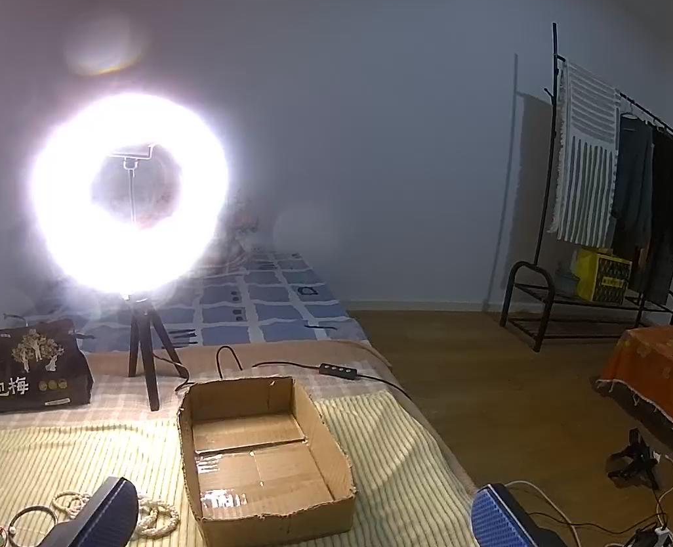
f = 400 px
How far is the point at (273, 399) from where the picture was taken in metres?
Roughly 0.58 m.
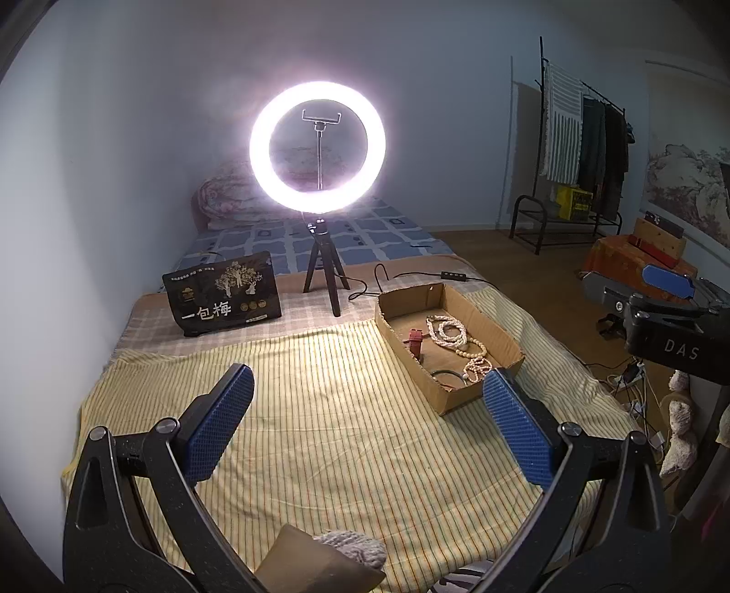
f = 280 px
How far is the point at (577, 389) from where the picture was taken in metres?
Roughly 0.38 m.
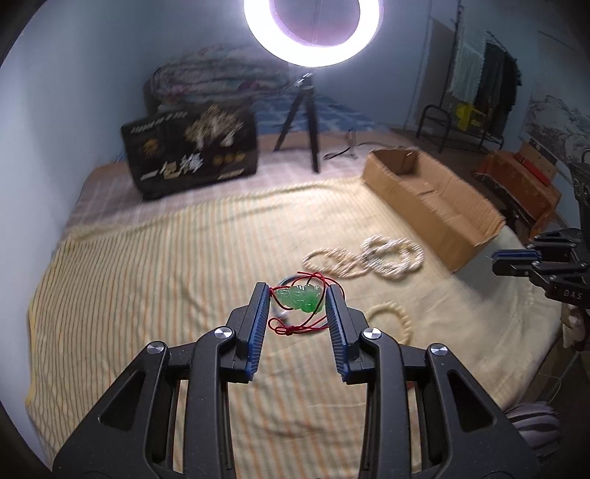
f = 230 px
How far is the point at (214, 117) from where the picture was taken in metres?
Roughly 0.33 m.
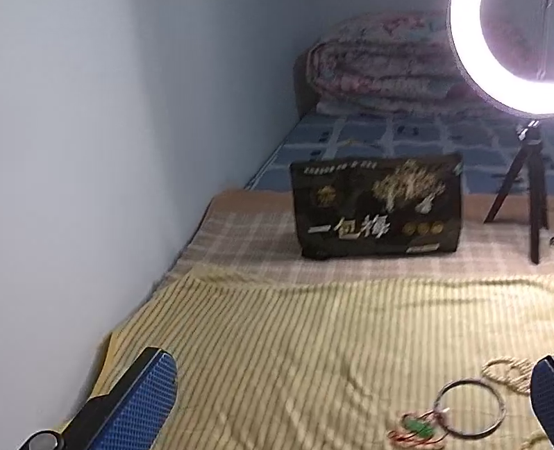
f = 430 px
How far is the point at (425, 369) from where the picture was taken in metres?
Roughly 0.41 m.
